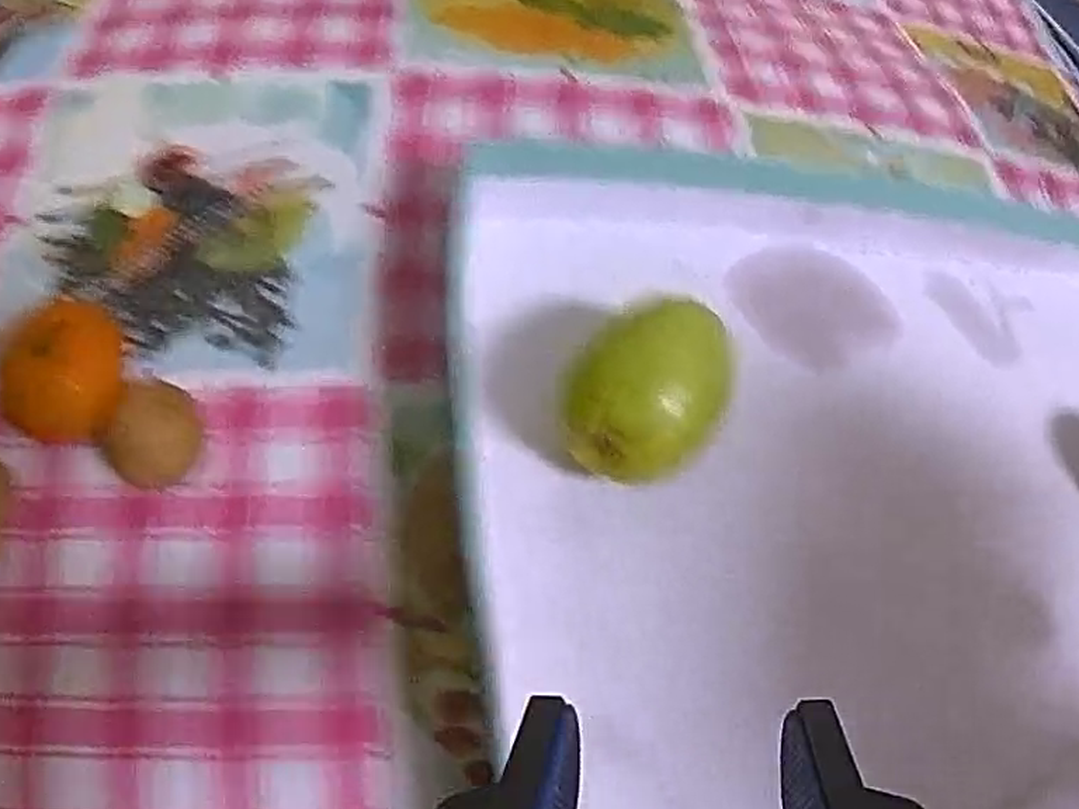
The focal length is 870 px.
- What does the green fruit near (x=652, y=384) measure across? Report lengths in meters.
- Around 0.040 m
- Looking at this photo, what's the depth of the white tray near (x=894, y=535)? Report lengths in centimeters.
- Around 24.1 cm
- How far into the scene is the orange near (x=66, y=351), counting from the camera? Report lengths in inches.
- Around 6.4 in
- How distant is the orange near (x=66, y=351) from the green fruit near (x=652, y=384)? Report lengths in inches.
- Around 5.5 in
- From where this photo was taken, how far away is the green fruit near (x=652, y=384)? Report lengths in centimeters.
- Around 19.5 cm
